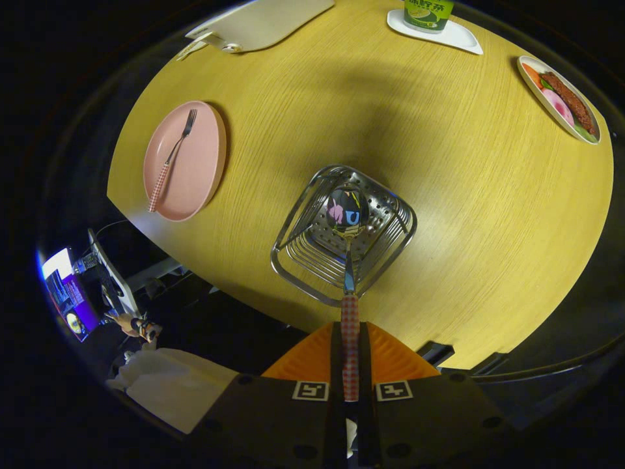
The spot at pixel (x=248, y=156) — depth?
About 24.9 centimetres

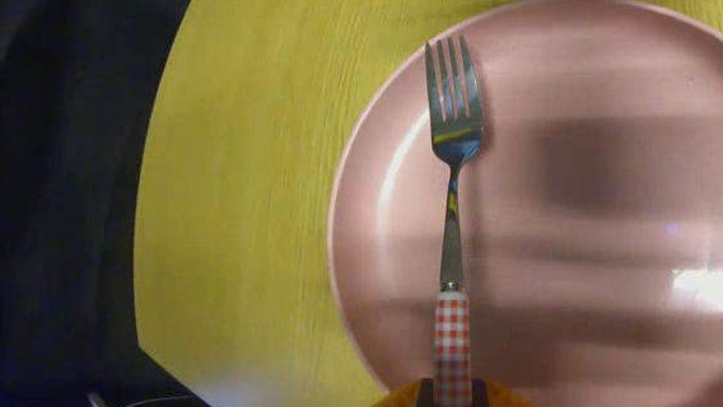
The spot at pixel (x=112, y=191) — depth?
About 73.5 centimetres

